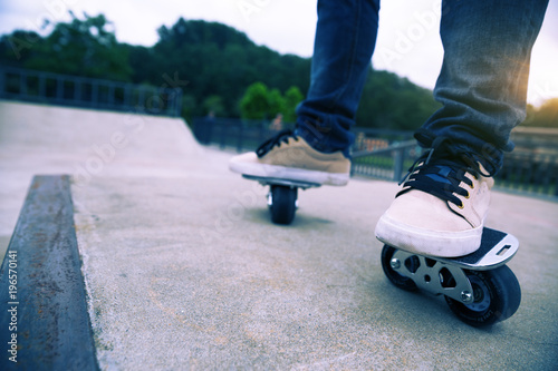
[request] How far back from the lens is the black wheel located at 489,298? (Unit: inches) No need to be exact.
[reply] 19
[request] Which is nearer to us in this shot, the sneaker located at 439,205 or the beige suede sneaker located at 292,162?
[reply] sneaker
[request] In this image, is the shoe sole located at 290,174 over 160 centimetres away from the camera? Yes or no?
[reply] No
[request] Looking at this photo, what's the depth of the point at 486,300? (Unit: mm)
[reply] 494
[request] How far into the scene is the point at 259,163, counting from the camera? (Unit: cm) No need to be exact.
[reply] 87
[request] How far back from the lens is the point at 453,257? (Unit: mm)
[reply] 490
